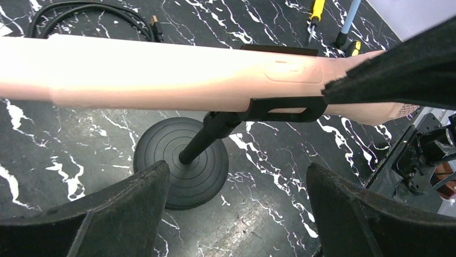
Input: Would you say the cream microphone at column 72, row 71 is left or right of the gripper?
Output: left
